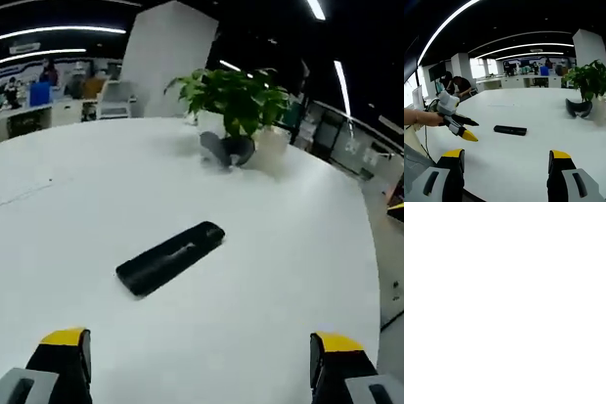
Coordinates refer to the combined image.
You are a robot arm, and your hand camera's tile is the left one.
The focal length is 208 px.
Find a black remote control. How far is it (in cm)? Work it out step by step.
Location: (171, 258)
Endpoints: (164, 241), (180, 272)
Apparent size = sqrt((180 - 164)^2 + (272 - 241)^2) = 35 px
Real size: about 4.2 cm
Distance from the camera = focal length * real size / apparent size = 208 * 4.2 / 35 = 25.0 cm
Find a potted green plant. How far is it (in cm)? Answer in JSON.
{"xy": [237, 101], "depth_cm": 48.4}
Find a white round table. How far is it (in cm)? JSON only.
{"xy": [75, 213], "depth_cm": 26.7}
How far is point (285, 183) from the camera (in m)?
0.56
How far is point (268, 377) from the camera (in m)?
0.15
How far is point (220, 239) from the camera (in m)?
0.28
